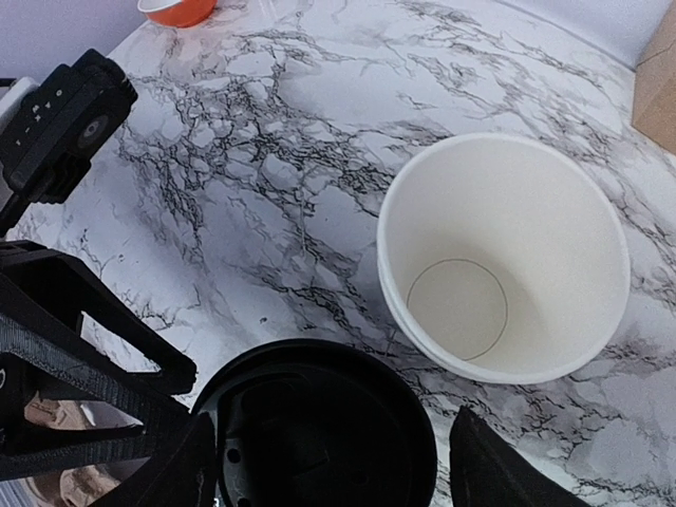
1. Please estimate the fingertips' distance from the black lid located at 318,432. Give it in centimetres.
around 1.1 centimetres
